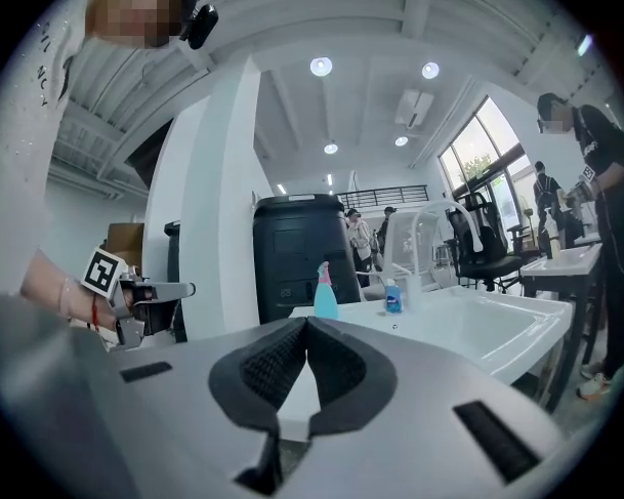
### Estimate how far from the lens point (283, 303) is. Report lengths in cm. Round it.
72 centimeters.

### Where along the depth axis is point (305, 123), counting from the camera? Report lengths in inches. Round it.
161 inches.

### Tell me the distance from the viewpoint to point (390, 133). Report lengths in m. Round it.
4.18 meters.

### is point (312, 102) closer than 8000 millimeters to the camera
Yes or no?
Yes.

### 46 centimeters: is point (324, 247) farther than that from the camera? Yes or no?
Yes.

